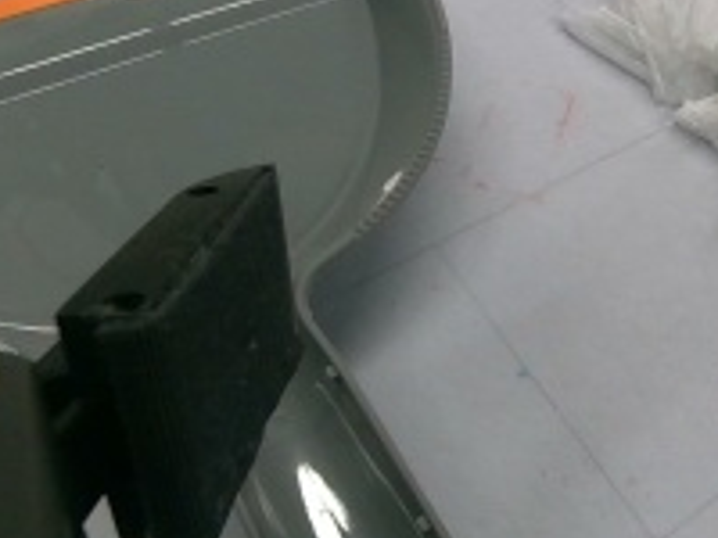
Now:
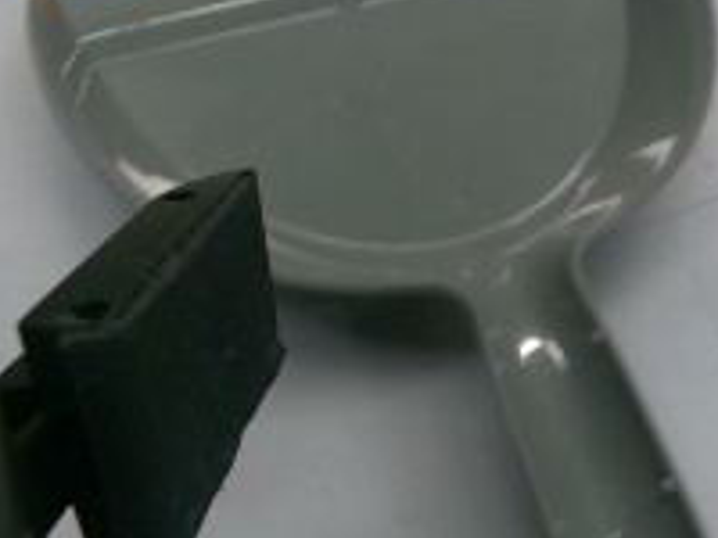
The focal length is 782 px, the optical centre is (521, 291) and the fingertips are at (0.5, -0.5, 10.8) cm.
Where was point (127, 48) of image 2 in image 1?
out of view
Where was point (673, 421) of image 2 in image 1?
[465, 457]
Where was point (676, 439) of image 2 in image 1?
[471, 476]
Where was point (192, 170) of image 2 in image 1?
out of view
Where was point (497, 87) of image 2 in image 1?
[241, 140]
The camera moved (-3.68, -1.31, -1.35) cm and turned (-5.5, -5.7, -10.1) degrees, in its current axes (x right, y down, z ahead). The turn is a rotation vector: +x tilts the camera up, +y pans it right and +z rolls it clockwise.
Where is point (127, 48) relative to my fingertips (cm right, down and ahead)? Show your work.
Same point in image 1: out of view, so can't triangulate
Depth ≈ 21.5 cm
Right of the camera = (x - centre x) · depth / focal length = (127 - 521) · 21.5 / 782 = -10.8 cm
Down from the camera = (y - centre y) · depth / focal length = (48 - 291) · 21.5 / 782 = -6.7 cm
From the fingertips = (right, down, depth) - fingertips = (-10.8, -6.7, 21.5) - (0.5, -0.5, 10.8) = (-11.3, -6.2, 10.7) cm
Between the fingers? no
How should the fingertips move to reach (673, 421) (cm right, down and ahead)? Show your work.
Same point in image 1: (465, 457)
Lens distortion: small
Corrected for the turn = (465, 457) rotated by (5.5, 5.7, 10.1) degrees = (522, 374)
Shift in x = 522 - 673 = -151 px
Pixels from centre = 522 - 521 = 1 px
Depth = (focal length · move right - pixels from centre · move ahead) / shift = (782 · (-3.68) - 1 · (-1.35)) / (-151) = (-2877.76 - (-1.35)) / (-151) = -2876.41 / (-151) = 19.0 cm
Right of the camera = (x - centre x) · depth / focal length = (673 - 521) · 19.0 / 782 = 3.7 cm
Down from the camera = (y - centre y) · depth / focal length = (421 - 291) · 19.0 / 782 = 3.2 cm
From the fingertips = (right, down, depth) - fingertips = (3.7, 3.2, 19.0) - (0.5, -0.5, 10.8) = (3.2, 3.7, 8.2) cm
Between the fingers? no
